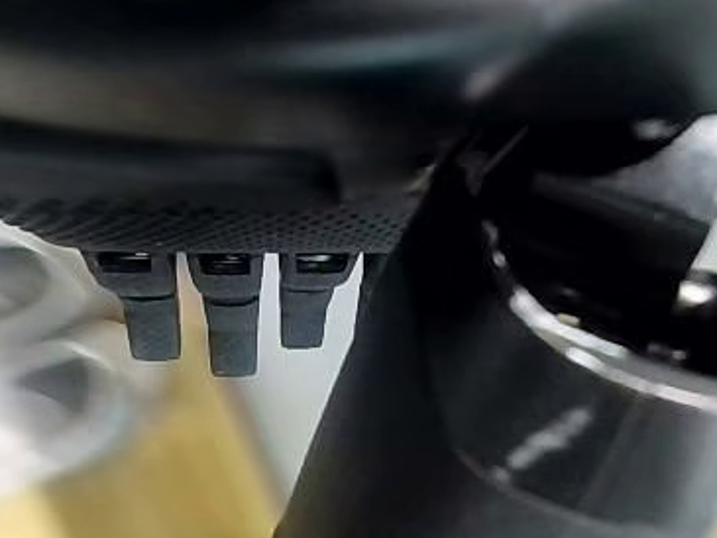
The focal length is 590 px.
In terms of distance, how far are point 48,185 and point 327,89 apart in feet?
0.116

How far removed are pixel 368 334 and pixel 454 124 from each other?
0.078 ft

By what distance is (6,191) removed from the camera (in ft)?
0.226

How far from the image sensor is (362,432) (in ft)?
0.216

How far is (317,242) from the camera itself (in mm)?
92

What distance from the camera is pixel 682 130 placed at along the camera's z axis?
2.50 inches

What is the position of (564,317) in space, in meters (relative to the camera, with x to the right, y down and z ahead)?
(0.019, 0.005, 0.058)

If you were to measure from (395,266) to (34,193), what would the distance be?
0.044m

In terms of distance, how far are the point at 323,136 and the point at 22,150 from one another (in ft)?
0.101

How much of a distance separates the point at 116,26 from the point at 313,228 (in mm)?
41

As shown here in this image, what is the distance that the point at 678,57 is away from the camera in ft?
0.189

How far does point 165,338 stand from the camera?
0.549 ft

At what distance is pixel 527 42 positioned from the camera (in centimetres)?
5.5

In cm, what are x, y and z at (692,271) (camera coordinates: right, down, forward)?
(3.3, 0.1, 6.4)

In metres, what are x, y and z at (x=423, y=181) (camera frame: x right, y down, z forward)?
(0.007, -0.010, 0.071)

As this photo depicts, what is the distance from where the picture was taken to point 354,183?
2.74 inches

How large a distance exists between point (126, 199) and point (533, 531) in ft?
0.186

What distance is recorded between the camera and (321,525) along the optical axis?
0.232 ft
